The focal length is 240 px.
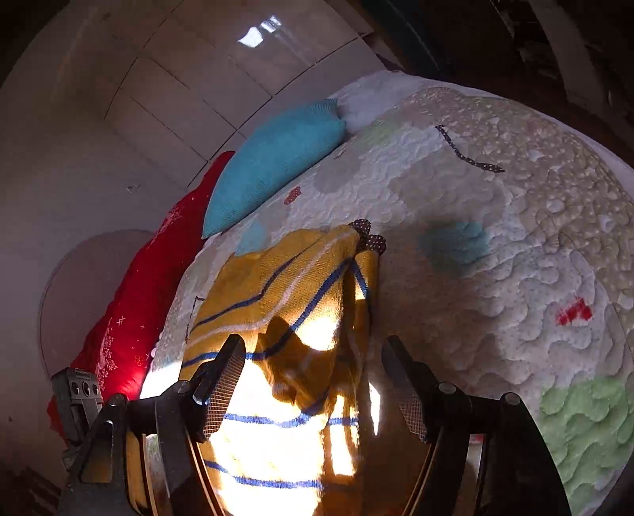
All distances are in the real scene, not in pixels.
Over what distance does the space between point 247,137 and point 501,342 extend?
217.6cm

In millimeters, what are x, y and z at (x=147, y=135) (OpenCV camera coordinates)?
(-1584, -1318, 1638)

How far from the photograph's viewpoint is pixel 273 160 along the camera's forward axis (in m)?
0.45

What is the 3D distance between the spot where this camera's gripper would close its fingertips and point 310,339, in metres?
0.02

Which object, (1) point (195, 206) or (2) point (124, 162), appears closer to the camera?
(1) point (195, 206)

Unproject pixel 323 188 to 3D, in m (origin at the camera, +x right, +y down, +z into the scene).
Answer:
(0.014, -0.130, 0.356)

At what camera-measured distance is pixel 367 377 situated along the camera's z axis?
0.15 m

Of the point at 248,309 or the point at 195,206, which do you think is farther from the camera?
the point at 195,206

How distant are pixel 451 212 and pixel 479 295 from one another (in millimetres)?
80

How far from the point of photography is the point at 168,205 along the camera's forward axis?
6.232 feet

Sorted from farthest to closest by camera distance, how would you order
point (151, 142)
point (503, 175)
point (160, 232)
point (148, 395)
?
1. point (151, 142)
2. point (160, 232)
3. point (148, 395)
4. point (503, 175)

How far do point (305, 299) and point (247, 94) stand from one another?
203.4 cm

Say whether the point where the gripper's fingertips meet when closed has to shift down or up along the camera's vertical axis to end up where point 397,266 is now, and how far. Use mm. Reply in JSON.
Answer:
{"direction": "up", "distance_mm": 42}

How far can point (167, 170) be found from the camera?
194.2cm

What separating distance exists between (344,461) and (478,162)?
0.859 ft

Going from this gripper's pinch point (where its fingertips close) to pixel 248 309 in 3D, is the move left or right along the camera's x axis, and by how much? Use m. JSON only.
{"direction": "left", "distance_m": 0.052}

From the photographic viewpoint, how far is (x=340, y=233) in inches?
7.40

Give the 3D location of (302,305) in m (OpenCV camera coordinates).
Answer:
(-0.007, 0.021, 0.158)

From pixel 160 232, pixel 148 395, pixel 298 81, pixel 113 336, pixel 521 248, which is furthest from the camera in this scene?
pixel 298 81

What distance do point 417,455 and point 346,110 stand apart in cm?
77.6

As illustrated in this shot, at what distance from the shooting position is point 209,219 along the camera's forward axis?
0.56 meters

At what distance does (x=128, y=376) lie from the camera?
49.1cm

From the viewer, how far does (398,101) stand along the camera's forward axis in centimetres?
39.8

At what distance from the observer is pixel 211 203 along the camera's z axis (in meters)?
0.56

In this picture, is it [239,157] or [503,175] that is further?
[239,157]

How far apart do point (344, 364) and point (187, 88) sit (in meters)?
2.29

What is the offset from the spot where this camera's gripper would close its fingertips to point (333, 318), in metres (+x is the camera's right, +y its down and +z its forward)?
(0.011, -0.009, 0.020)
